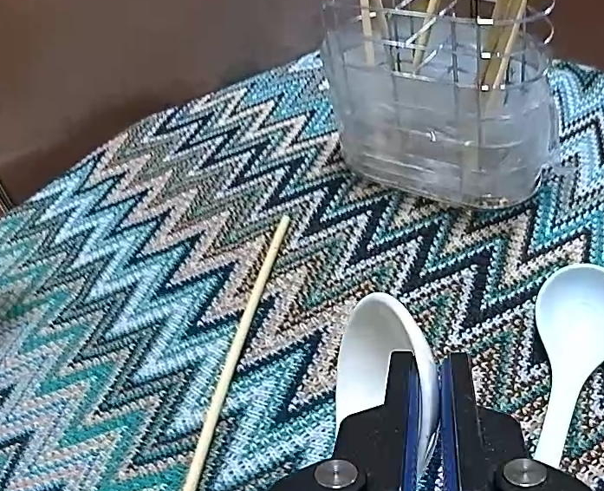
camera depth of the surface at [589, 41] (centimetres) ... 65
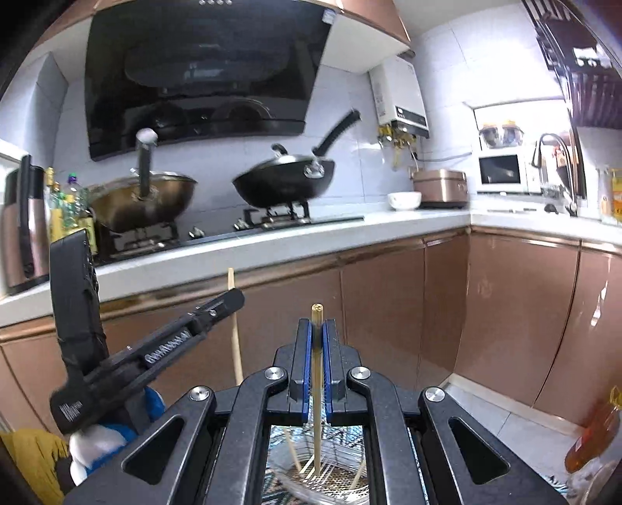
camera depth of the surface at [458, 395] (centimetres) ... 84
